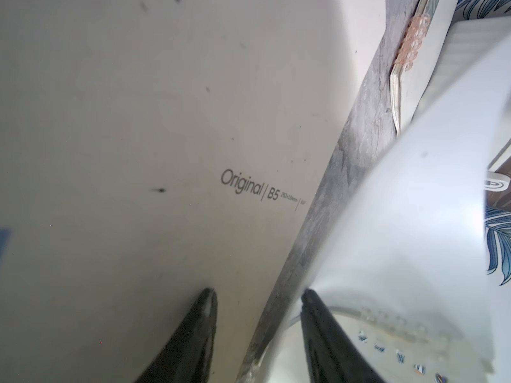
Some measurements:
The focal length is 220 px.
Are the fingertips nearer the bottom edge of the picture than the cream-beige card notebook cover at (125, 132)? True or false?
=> True.
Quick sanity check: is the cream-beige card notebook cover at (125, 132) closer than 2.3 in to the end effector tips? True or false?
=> False.
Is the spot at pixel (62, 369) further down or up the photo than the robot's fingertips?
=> Down.
